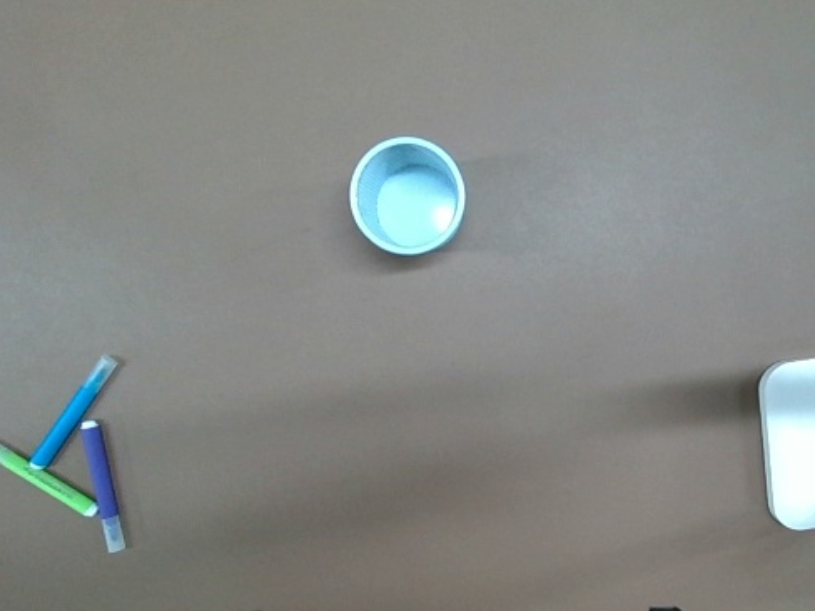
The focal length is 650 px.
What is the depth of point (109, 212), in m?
0.60
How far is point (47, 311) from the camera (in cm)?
61.4
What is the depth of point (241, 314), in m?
0.62
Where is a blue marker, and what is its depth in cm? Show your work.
Pixel: (91, 431)
Edges: (89, 420), (118, 549)
Size in pixels = √((118 − 89)² + (549 − 420)²) = 132 px
Actual size ≈ 13.2 cm
Distance from the camera = focal length × actual size / size in pixels = 650 × 13.2 / 132 = 65.0 cm
